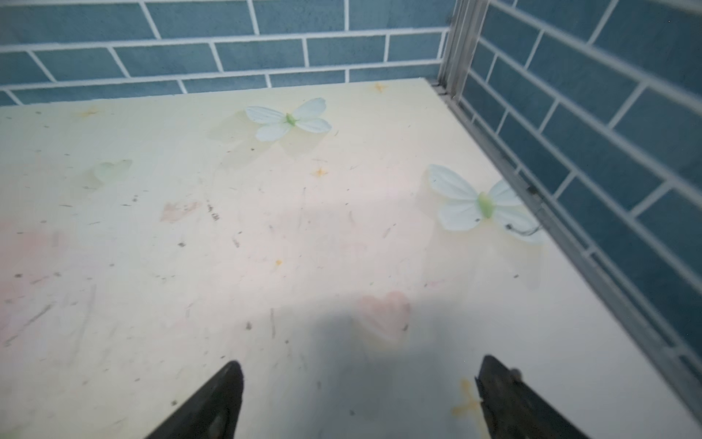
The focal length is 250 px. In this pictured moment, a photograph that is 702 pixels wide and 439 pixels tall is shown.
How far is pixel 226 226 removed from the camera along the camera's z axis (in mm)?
209

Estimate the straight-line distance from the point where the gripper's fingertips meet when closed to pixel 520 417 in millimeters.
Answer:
53

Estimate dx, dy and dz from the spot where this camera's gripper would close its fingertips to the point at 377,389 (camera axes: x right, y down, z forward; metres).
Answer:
(0.013, 0.035, 0.047)

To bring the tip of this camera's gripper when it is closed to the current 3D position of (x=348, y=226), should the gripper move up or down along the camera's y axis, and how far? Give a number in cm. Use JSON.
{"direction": "up", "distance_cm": 5.3}

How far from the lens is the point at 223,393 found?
0.262 feet

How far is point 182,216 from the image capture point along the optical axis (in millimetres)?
215

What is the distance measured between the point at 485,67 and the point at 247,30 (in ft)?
1.11

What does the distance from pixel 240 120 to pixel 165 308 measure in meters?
0.23

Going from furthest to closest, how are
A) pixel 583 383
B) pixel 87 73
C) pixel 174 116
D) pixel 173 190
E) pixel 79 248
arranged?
pixel 87 73
pixel 174 116
pixel 173 190
pixel 79 248
pixel 583 383

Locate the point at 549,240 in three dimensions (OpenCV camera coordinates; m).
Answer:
(0.161, 0.008, 0.207)

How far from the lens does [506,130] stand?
33.8 cm

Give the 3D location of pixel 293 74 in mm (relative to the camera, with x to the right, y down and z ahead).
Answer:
(-100, -227, 388)

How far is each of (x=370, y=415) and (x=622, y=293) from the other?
0.26 m

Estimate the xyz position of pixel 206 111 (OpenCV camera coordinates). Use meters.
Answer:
(-0.196, -0.143, 0.320)

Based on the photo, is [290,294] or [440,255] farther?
[440,255]

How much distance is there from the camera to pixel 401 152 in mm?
275

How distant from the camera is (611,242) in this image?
229 mm

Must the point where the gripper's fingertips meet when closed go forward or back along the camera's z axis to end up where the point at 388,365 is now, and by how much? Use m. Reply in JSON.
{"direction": "forward", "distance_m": 0.054}

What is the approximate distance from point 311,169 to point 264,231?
0.08 m

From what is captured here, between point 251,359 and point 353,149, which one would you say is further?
point 353,149

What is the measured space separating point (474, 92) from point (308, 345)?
0.42 metres

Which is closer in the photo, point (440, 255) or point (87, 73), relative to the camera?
point (440, 255)

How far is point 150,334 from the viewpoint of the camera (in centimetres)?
15.6

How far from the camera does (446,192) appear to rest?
23.9cm

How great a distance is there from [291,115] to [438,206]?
8.55 inches

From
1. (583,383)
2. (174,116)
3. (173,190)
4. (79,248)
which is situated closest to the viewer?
(583,383)

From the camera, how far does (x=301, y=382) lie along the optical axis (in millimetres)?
143
